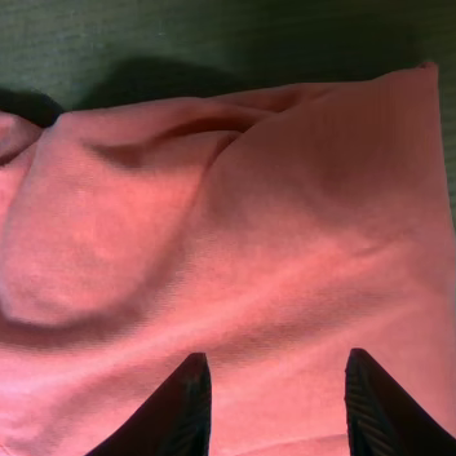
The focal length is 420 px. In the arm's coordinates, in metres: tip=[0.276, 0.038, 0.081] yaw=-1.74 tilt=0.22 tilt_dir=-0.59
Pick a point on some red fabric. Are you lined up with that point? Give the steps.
Red fabric: pixel (220, 226)
Going straight down, the gripper lands at: (260, 287)
Gap right in the picture ≈ -0.014 m
Gap up in the picture ≈ 0.024 m
Picture right, in the arm's axes = (cos(yaw), sin(yaw)) = (cos(-1.74), sin(-1.74)) = (-0.168, -0.986)
Picture up, in the arm's axes = (-sin(yaw), cos(yaw)) = (0.986, -0.168)
Move = gap right · picture right + gap up · picture up = -0.014 · (-0.168, -0.986) + 0.024 · (0.986, -0.168) = (0.026, 0.010) m
Goal = tip + move = (0.276, 0.038) + (0.026, 0.010) = (0.302, 0.048) m
Length of the move = √(0.026² + 0.010²) = 0.028 m
Lined up (within 0.02 m)? 0.028 ≥ 0.02, so no
